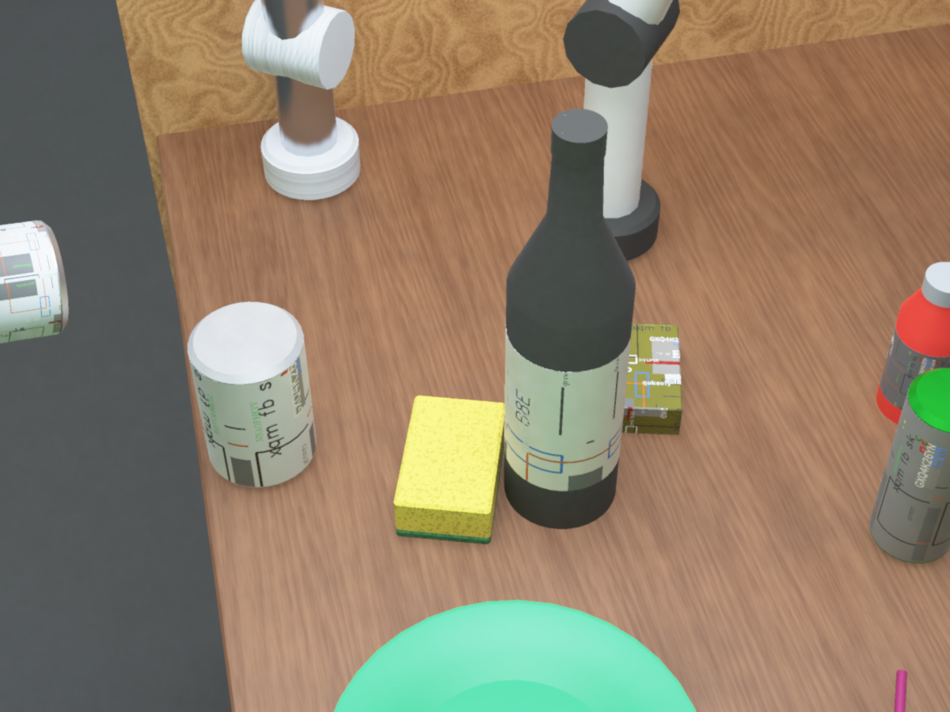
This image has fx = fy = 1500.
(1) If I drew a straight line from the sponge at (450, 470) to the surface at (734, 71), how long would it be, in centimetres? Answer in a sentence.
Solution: A string stretched from the sponge at (450, 470) to the surface at (734, 71) would measure 55.3 cm.
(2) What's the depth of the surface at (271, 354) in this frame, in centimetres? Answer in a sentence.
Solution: The distance between the lens and the surface at (271, 354) is 95.0 cm.
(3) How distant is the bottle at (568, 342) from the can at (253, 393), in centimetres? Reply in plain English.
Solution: Straight-line distance, the can at (253, 393) to the bottle at (568, 342): 21.1 cm.
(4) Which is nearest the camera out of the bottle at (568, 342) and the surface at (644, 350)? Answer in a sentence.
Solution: Of the bottle at (568, 342) and the surface at (644, 350), the shallower in depth is the bottle at (568, 342).
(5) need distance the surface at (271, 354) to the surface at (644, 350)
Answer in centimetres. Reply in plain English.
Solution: Straight-line distance, the surface at (271, 354) to the surface at (644, 350): 27.5 cm.
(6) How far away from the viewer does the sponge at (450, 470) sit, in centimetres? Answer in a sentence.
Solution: The sponge at (450, 470) is at a depth of 98.1 cm.
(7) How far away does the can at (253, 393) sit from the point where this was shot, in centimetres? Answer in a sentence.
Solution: The can at (253, 393) sits 94.6 cm from the camera.
